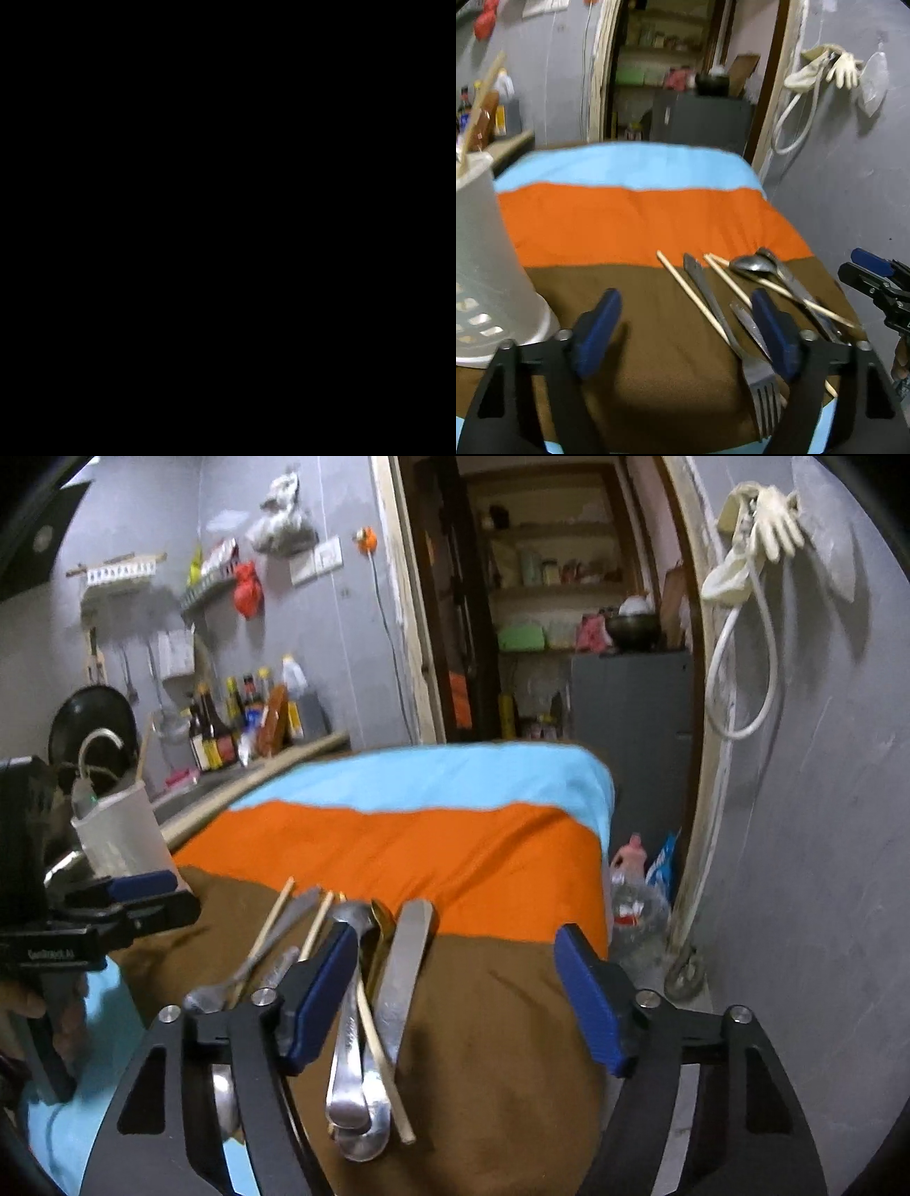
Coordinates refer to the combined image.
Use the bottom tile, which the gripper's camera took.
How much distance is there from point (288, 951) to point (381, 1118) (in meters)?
0.128

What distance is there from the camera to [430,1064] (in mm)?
132

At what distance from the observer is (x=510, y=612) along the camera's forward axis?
169.8cm

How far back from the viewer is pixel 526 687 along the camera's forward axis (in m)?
1.850

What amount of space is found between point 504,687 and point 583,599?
0.724m

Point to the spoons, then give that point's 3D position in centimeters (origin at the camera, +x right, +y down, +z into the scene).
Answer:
(354, 1052), at (-4.4, 9.8, 13.1)

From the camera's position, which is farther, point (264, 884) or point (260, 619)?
point (260, 619)

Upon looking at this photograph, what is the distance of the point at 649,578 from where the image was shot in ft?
3.971

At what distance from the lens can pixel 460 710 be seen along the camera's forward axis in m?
1.486

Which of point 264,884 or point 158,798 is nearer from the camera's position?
point 264,884

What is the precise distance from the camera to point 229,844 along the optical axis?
0.369m

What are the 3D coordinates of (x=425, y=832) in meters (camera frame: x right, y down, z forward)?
(-0.024, -0.003, 0.318)

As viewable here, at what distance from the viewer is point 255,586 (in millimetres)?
699

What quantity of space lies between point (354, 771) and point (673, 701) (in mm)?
1014

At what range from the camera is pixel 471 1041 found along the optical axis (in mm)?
142

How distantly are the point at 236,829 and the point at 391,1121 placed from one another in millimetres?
411

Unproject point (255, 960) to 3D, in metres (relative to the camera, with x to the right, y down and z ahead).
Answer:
(-0.126, 0.080, 0.189)

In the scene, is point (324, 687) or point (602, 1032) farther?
point (324, 687)
